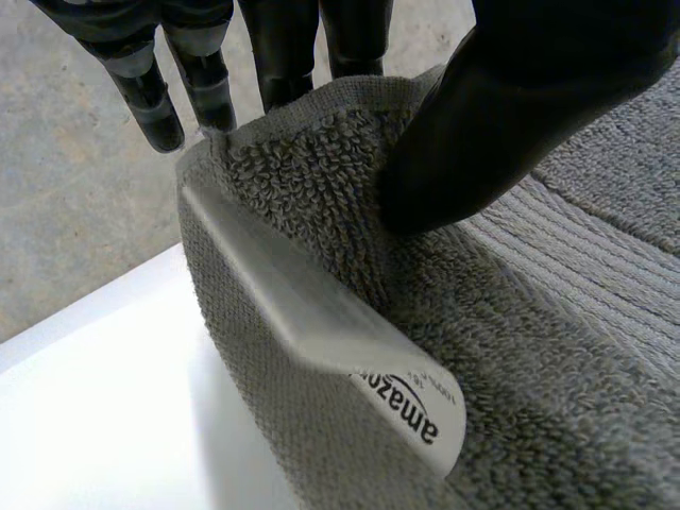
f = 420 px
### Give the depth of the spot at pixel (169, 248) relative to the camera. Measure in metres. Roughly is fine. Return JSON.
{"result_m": 0.53}

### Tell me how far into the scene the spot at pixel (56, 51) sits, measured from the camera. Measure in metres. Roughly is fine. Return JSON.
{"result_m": 0.44}

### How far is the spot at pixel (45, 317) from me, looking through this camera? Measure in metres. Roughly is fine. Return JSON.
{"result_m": 0.49}

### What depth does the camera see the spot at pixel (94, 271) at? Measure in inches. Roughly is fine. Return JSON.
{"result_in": 20}

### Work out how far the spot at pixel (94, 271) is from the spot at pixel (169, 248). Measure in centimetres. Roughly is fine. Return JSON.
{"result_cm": 9}

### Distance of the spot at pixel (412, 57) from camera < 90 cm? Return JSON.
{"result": true}

